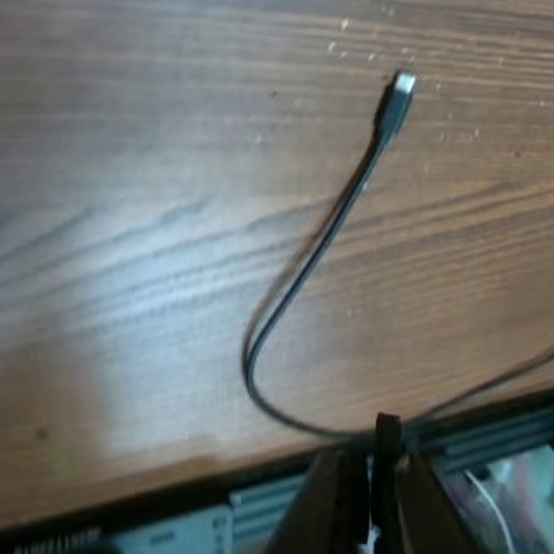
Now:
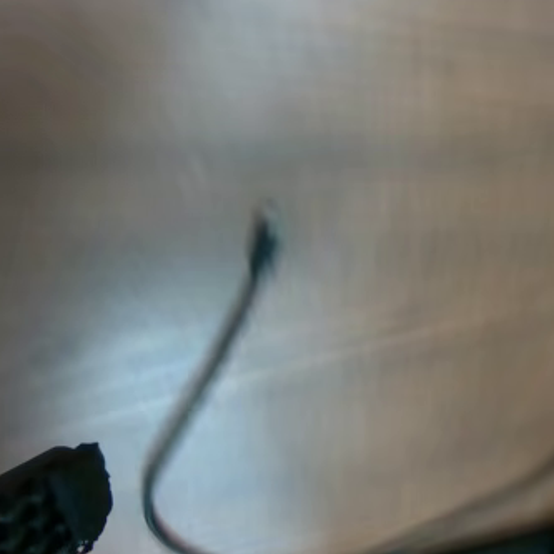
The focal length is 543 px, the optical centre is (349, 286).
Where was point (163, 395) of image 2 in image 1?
[276, 261]
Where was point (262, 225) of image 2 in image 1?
[392, 86]
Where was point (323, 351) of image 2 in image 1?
[420, 223]
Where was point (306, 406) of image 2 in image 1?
[396, 277]
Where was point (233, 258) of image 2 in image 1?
[360, 123]
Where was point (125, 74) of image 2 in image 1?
out of view
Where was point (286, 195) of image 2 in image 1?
[418, 59]
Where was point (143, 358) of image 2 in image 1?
[264, 223]
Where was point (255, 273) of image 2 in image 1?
[377, 136]
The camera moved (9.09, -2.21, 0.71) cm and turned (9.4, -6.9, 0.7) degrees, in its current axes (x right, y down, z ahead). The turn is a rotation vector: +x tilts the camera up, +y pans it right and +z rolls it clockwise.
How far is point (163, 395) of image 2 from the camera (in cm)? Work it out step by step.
Same point in image 1: (276, 261)
Lens distortion: small
Without the rotation = (276, 261) rotated by (-9.4, 6.9, -0.7) degrees = (342, 351)
Parallax in x = 342 - 163 = 179 px
Pixels from centre = 342 - 349 = -7 px
Depth = (focal length · move right - pixels from centre · move ahead) / parallax = (543 · 9.09 - (-7) · 0.71) / 179 = (4935.87 - (-4.97)) / 179 = 4940.84 / 179 = 27.6 cm
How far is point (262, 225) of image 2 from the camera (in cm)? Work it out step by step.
Same point in image 1: (392, 86)
Lens distortion: small
Without the rotation = (392, 86) rotated by (-9.4, 6.9, -0.7) degrees = (454, 179)
Parallax in x = 454 - 262 = 192 px
Pixels from centre = 454 - 349 = 105 px
Depth = (focal length · move right - pixels from centre · move ahead) / parallax = (543 · 9.09 - 105 · 0.71) / 192 = (4935.87 - 74.55) / 192 = 4861.32 / 192 = 25.3 cm
